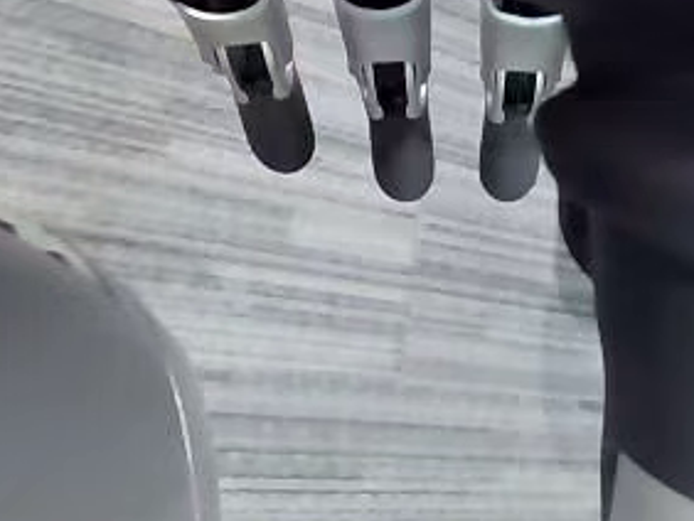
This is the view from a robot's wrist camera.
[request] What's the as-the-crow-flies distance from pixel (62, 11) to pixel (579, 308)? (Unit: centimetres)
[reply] About 44.7 centimetres
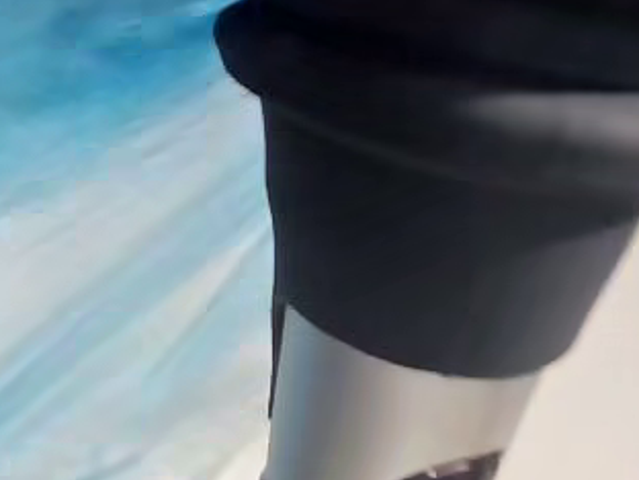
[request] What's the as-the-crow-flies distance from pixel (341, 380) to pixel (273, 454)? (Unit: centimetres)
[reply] About 1.9 centimetres
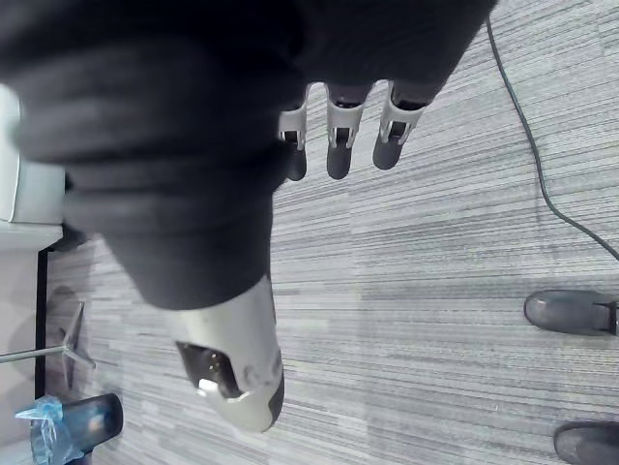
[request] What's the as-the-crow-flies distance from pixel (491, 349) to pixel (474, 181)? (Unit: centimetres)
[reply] About 29.2 centimetres
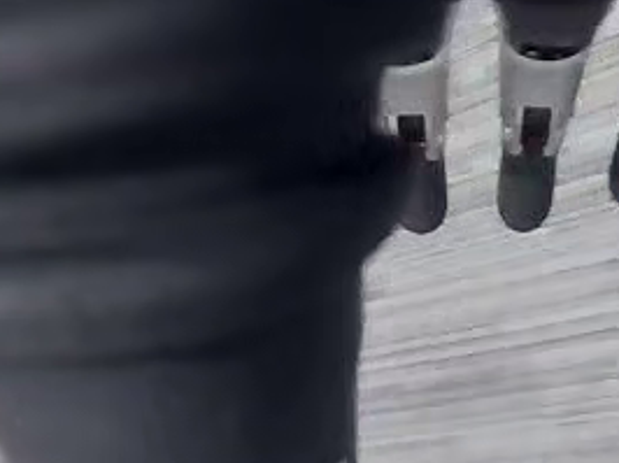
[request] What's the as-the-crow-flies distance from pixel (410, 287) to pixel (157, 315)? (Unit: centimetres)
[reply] About 65.7 centimetres
